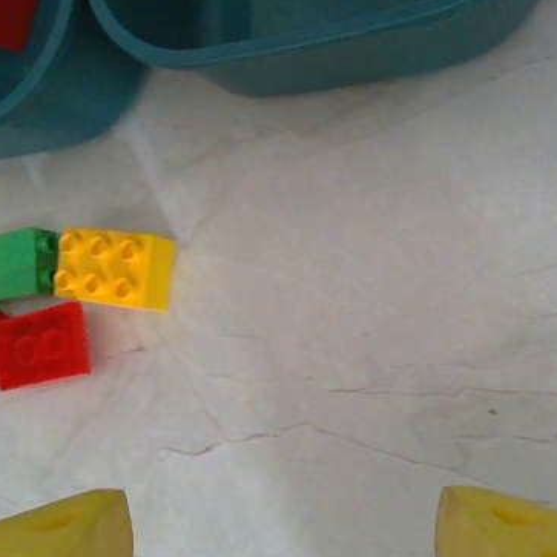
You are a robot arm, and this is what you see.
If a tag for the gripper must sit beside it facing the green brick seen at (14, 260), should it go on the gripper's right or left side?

Left.

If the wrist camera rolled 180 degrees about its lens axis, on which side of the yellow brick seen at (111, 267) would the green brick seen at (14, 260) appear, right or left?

Right.

